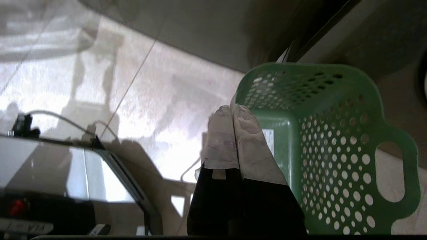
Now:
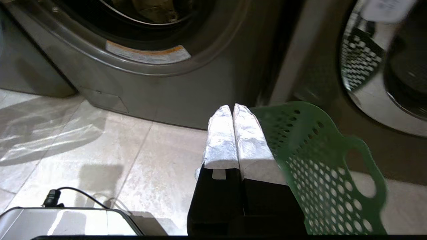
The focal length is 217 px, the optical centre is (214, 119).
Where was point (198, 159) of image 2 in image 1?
[202, 96]
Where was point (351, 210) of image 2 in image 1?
[357, 199]
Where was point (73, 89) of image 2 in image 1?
out of view
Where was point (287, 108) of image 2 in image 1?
[328, 70]
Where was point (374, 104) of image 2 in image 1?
out of view
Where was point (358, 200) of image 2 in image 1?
[371, 196]
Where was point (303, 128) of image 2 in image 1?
[336, 95]
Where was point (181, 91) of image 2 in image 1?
[196, 12]
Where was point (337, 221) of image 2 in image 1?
[336, 200]
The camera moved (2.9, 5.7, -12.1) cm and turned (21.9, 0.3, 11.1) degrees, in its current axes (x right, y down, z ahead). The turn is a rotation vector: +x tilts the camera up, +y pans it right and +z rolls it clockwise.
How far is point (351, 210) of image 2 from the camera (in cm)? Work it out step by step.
In image 1: (357, 199)
Lens distortion: small
With the camera's turn undone = (357, 199) rotated by (-21.9, -0.3, -11.1) degrees = (412, 274)
Parallax in y = 274 − 210 = 64 px
Pixels from centre = 274 − 119 = 155 px
Depth = (focal length × move down − pixels from centre × move ahead) / parallax = (217 × 5.7 − 155 × (-12.1)) / 64 = (1236.9 − (-1875.5)) / 64 = 3112.4 / 64 = 48.6 cm
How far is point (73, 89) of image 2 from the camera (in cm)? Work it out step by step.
In image 1: out of view, so can't triangulate
Depth ≈ 91.4 cm
